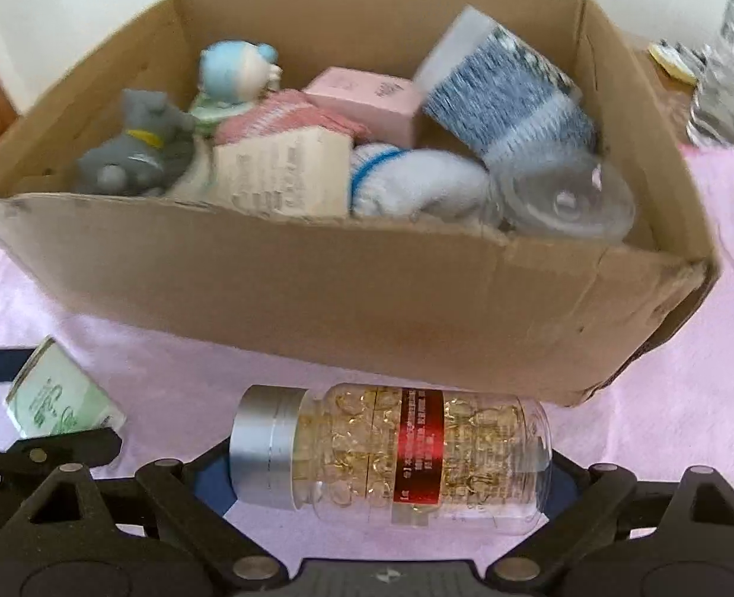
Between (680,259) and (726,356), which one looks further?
(726,356)

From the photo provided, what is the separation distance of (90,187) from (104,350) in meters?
0.089

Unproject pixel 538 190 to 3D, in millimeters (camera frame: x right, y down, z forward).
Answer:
(51, -33, 124)

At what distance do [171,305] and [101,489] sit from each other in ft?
0.361

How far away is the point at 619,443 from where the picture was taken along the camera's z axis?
0.524ft

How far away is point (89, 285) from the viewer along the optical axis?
17.9 cm

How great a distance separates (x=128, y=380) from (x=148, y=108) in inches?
5.72

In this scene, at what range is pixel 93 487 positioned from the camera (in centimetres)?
7.1

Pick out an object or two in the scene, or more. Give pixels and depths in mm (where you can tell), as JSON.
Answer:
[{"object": "clear lid", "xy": [569, 198]}, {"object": "blue knit roll", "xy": [504, 91], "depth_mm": 193}, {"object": "tissue pack", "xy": [62, 403], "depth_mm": 154}, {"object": "blue toy", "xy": [237, 67], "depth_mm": 262}, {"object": "box", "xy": [344, 293], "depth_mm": 136}, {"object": "clear capsule bottle", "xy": [397, 453]}]

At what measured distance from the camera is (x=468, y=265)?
11.1cm

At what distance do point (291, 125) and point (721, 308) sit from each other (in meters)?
0.270

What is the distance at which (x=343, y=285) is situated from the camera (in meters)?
0.132

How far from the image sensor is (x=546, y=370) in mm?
153

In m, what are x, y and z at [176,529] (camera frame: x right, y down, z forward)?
(-0.033, 0.039, 0.063)

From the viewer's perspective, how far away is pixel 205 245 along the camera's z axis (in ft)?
0.424

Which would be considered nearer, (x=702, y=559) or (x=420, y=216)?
(x=702, y=559)

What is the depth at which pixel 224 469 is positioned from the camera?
0.346 ft

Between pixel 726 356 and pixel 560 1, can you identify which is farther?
pixel 560 1
